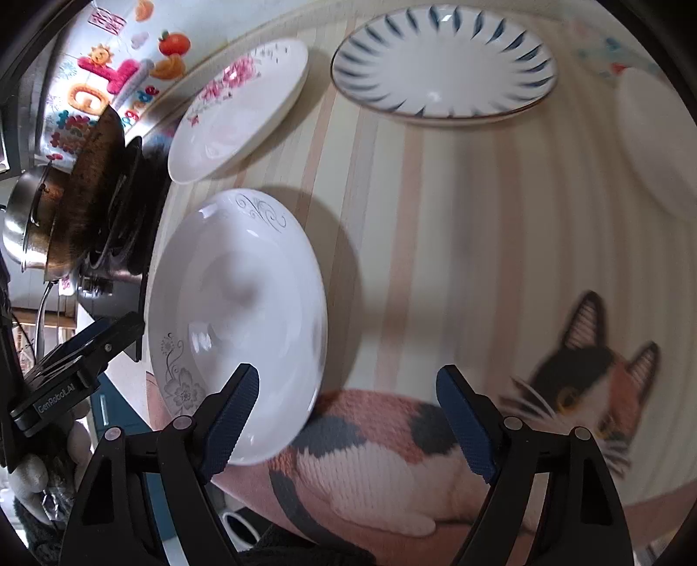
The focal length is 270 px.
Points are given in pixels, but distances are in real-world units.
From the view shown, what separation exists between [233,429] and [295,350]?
0.312 feet

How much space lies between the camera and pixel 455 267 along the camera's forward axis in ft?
0.458

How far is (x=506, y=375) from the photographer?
122mm

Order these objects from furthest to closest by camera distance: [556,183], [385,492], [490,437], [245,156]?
[245,156], [385,492], [556,183], [490,437]

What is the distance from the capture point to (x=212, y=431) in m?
0.068

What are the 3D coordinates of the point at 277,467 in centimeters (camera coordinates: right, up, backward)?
(-5.4, -13.3, -17.3)

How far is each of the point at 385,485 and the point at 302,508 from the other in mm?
79

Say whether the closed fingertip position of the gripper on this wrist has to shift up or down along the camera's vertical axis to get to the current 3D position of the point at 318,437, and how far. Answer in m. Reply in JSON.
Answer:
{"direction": "down", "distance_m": 0.059}

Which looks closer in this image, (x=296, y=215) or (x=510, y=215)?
(x=510, y=215)

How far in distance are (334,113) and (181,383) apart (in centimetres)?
27.8

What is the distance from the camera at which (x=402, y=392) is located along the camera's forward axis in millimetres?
145

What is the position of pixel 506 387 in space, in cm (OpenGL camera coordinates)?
(8.6, -4.9, -12.1)

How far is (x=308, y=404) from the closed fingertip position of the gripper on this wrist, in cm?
4.3

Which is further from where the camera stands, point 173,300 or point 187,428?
point 173,300

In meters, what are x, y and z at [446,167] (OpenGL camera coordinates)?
(0.062, 0.080, -0.145)

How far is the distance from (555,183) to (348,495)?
0.796 feet

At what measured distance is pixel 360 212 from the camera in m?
0.166

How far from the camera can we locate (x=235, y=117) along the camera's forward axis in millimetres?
242

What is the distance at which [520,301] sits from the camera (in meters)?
0.123

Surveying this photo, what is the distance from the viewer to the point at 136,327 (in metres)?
0.268

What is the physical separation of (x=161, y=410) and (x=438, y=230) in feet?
1.131

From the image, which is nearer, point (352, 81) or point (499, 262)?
point (499, 262)

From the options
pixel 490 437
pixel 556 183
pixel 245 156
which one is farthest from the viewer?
pixel 245 156

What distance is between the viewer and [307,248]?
0.500 ft

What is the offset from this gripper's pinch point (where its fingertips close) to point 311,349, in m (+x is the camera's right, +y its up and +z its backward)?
(-0.024, 0.003, -0.040)

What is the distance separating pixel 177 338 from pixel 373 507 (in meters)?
0.233

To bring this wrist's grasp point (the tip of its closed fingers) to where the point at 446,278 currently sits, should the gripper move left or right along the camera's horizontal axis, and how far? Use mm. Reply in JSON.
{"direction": "right", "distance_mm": 54}
